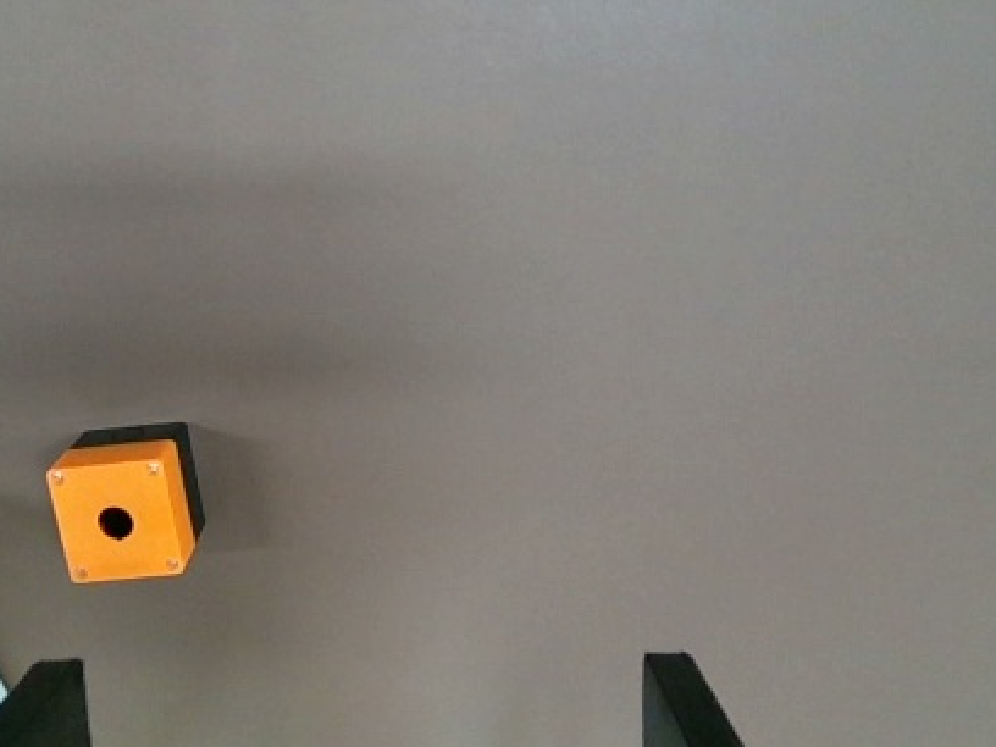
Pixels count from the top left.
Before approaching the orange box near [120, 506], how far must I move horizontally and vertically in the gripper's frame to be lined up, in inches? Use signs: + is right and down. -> (-6.7, 3.8)
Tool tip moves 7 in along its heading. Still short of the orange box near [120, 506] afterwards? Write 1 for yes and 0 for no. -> 1
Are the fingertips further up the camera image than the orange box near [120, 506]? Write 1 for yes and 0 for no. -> 0
